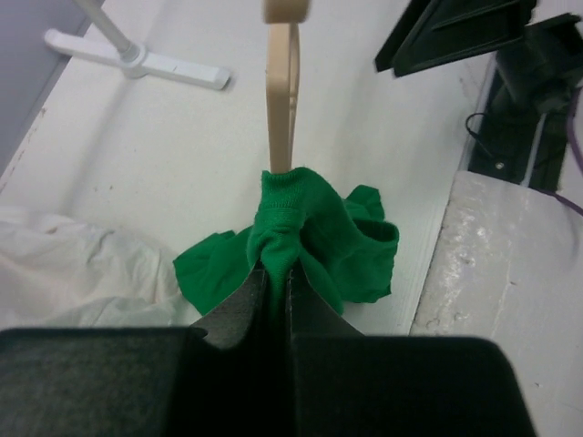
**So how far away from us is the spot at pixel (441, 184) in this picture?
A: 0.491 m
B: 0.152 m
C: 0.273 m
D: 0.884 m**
A: 0.491 m

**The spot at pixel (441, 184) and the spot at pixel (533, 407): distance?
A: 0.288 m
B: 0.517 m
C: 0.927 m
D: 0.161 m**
A: 0.288 m

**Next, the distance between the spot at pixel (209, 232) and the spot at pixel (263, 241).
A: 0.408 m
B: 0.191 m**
A: 0.408 m

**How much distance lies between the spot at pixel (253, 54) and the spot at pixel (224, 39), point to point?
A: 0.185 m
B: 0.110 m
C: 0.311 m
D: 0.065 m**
D: 0.065 m

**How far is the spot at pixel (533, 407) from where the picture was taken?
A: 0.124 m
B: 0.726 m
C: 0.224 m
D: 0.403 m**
D: 0.403 m

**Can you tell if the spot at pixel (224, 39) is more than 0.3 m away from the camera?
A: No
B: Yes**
B: Yes

